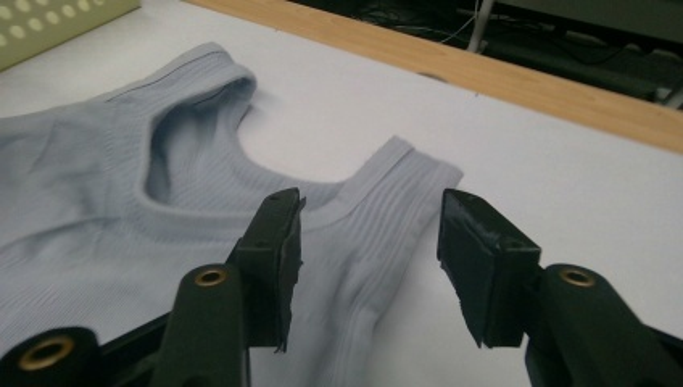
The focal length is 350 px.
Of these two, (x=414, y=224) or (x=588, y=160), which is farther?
(x=588, y=160)

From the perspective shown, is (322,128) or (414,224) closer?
(414,224)

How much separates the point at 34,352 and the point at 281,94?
0.250 metres

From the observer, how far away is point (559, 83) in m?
0.334

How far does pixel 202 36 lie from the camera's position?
33.5 cm

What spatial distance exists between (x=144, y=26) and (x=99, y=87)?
0.103 metres

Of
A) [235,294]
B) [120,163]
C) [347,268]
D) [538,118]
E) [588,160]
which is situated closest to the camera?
[235,294]

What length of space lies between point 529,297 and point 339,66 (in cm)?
27.5

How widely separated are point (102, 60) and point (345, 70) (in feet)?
0.702

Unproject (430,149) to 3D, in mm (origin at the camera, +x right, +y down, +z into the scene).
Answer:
(63, -31, 245)

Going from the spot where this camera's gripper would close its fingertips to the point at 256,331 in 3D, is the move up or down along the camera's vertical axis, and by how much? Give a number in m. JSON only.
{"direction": "down", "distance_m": 0.022}

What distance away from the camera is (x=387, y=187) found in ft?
0.656

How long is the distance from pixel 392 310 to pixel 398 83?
19.4cm

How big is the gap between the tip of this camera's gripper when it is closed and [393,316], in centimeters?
8.1

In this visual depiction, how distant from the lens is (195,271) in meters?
0.066

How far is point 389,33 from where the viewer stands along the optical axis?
0.384m

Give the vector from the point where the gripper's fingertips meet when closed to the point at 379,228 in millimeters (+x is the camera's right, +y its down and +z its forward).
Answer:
(12, 12, 74)

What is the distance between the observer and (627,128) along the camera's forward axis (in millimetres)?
294

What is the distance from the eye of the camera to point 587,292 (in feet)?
0.200

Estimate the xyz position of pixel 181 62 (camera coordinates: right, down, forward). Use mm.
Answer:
(-111, -91, 242)

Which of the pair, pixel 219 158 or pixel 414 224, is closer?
pixel 414 224

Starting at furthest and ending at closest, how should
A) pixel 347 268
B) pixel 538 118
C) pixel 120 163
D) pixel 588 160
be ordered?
pixel 538 118
pixel 588 160
pixel 120 163
pixel 347 268

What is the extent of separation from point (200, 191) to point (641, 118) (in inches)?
14.38

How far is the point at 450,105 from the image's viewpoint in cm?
27.6

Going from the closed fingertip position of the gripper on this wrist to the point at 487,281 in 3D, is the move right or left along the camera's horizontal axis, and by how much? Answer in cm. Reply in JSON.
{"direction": "right", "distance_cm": 2.2}

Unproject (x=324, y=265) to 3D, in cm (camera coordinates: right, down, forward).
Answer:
(-0.8, 3.5, 17.3)

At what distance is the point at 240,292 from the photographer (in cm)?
6.2
